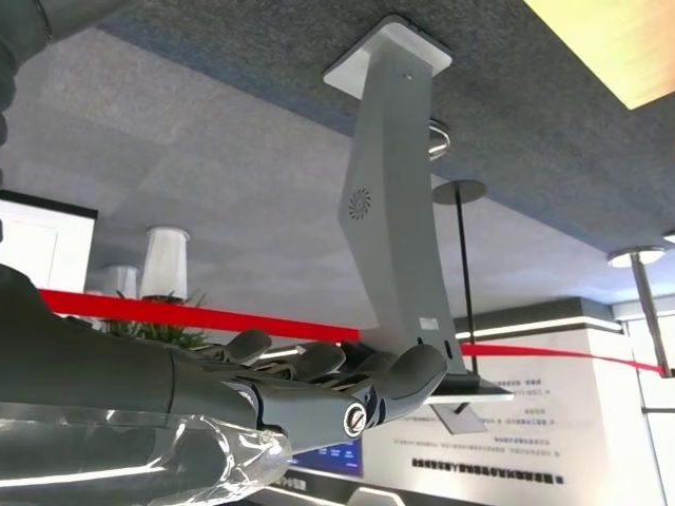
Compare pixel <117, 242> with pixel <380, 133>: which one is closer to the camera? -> Pixel <380, 133>
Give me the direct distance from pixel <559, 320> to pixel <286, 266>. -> Roughly 10.0 ft
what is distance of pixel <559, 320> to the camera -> Roughly 15.7 ft
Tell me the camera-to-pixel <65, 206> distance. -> Roughly 7.6 ft
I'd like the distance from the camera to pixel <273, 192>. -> Roughly 7.5 ft
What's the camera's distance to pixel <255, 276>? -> Roughly 11.9 ft
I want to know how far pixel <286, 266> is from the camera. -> Roughly 11.2 ft
